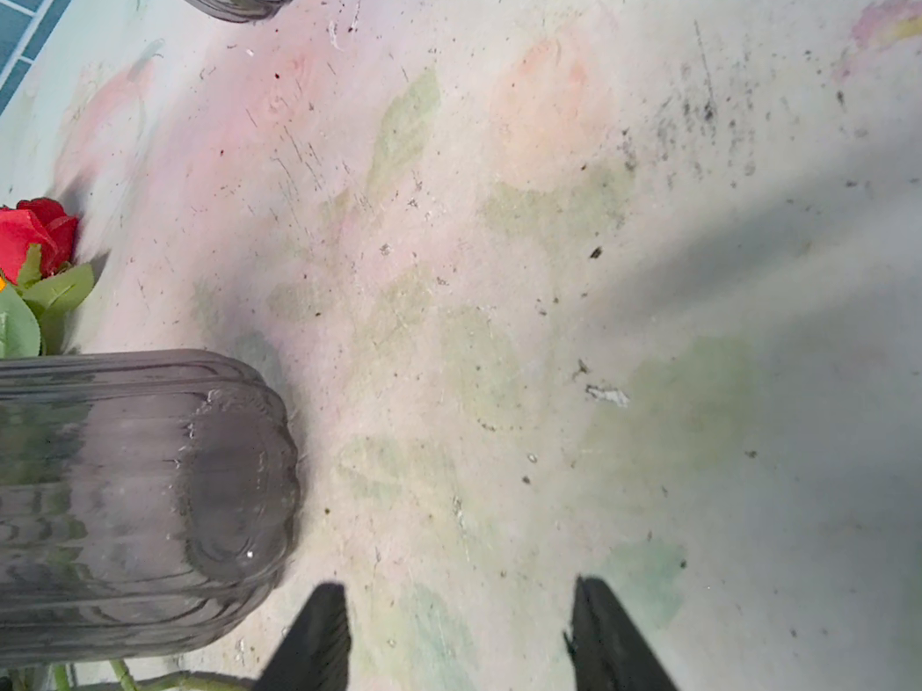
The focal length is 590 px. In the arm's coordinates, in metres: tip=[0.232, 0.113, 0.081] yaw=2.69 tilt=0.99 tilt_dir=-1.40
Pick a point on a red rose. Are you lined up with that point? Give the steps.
Red rose: pixel (40, 222)
Where the gripper would land if it went straight down: (638, 553)
Offset right in the image ≈ -0.385 m
Offset up in the image ≈ 0.161 m
Image right, in the arm's axes = (cos(yaw), sin(yaw)) = (cos(2.69), sin(2.69)) = (-0.900, 0.436)
Image up, in the arm's axes = (-sin(yaw), cos(yaw)) = (-0.436, -0.900)
Move = offset right × image right + offset up × image up = -0.385 × (-0.900, 0.436) + 0.161 × (-0.436, -0.900) = (0.276, -0.313) m
New position = tip + move = (0.232, 0.113) + (0.276, -0.313) = (0.508, -0.200) m
Distance to move = √(0.276² + (-0.313)²) = 0.417 m
Lined up (within 0.02 m)? 0.417 ≥ 0.02, so no
